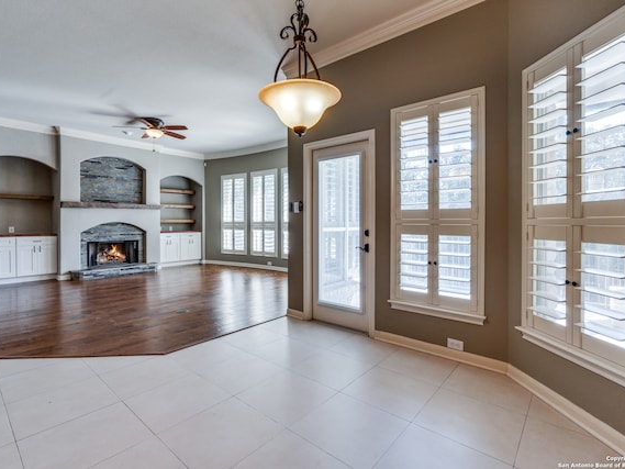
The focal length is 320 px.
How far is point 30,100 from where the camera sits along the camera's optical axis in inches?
194

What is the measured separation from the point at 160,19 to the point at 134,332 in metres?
3.30

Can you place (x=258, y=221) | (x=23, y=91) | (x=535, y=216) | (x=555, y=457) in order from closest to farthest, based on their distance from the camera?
(x=555, y=457) → (x=535, y=216) → (x=23, y=91) → (x=258, y=221)

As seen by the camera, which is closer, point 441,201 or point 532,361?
point 532,361

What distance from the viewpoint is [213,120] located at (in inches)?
242

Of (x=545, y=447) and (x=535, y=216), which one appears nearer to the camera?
(x=545, y=447)

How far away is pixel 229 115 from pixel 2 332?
15.0 ft

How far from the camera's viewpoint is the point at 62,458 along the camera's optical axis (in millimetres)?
1606

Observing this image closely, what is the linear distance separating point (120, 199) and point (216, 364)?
668cm

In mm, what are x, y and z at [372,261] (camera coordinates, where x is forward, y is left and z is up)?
(3418, -644, -293)

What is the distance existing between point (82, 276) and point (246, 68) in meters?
5.79

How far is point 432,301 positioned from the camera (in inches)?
118

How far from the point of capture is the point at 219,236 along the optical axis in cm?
922

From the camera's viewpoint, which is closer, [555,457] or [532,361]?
[555,457]

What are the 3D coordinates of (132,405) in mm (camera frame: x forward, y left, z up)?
(2100, 1226, -1163)

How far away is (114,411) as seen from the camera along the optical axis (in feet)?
6.68

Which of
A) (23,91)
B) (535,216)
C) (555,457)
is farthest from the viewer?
(23,91)

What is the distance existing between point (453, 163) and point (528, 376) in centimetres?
178

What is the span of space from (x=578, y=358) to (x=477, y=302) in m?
0.81

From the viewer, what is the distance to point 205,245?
31.0 ft

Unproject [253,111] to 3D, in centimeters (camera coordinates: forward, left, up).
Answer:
(570, 109, 224)

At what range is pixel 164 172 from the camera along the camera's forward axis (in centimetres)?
847

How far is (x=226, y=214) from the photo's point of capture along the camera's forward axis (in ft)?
29.5
